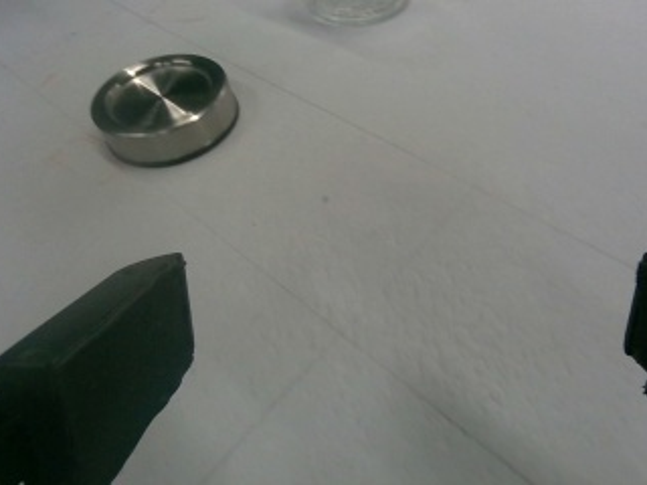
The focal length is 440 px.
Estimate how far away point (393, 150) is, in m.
0.224
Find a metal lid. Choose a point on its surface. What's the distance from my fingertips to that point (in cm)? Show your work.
Where the fingertips would meet: at (402, 267), depth ~ 11.2 cm
Metal lid: at (164, 108), depth ~ 22.8 cm
Ahead = object depth - fingertip depth = 22.8 - 11.2 = 11.6 cm
Right of the fingertips ~ -11.5 cm
Down from the fingertips ~ -7.7 cm
Total distance = sqrt(ahead**2 + right**2 + down**2) = sqrt(11.6**2 + (-11.5)**2 + (-7.7)**2) = 18.1 cm
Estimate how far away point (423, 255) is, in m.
0.186
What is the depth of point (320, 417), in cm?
15.0
